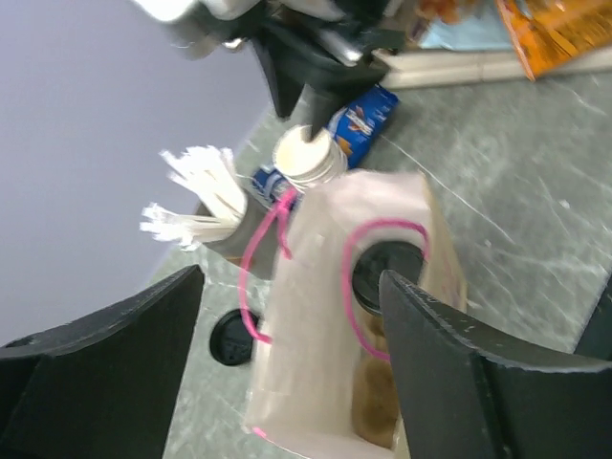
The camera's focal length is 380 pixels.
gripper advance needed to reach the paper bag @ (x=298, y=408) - 9 mm.
